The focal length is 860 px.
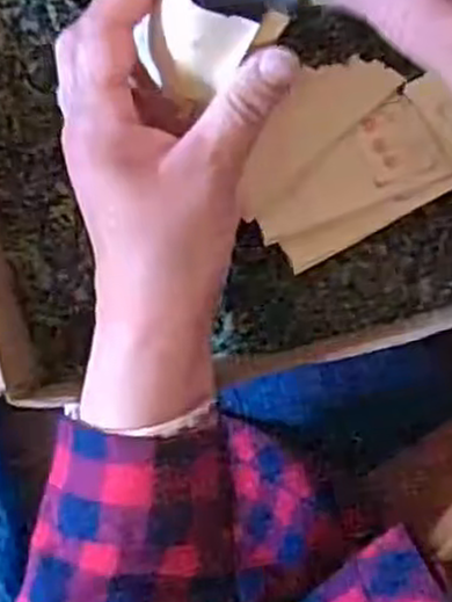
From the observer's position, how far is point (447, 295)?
0.38 m

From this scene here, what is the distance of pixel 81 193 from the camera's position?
332 mm

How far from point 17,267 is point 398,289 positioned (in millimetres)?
182

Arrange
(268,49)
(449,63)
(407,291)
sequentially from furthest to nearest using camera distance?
(407,291)
(268,49)
(449,63)

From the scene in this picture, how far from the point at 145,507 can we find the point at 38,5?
9.30 inches

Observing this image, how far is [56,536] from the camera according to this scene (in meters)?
0.34

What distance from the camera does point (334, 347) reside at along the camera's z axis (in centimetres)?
39.4

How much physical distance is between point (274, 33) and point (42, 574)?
224 millimetres

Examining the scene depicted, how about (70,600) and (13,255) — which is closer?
(70,600)

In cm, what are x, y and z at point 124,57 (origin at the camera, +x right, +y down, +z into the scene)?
(-3.8, -9.3, 32.5)

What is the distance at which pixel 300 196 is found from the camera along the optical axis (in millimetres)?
392

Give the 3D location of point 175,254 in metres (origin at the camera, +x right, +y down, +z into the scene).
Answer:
(-0.019, -0.018, 0.325)

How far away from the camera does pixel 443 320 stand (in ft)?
1.25

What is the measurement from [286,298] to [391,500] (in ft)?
0.39

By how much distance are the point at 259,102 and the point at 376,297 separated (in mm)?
113

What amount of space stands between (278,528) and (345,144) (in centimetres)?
22.2

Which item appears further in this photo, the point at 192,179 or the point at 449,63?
the point at 192,179

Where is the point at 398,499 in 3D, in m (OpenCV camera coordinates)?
(0.085, 0.098, 0.429)

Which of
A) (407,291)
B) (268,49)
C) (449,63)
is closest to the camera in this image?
(449,63)

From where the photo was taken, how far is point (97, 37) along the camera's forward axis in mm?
318

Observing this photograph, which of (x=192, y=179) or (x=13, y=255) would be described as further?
(x=13, y=255)

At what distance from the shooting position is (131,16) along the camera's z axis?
0.32 meters

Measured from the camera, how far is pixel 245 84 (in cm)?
31.9
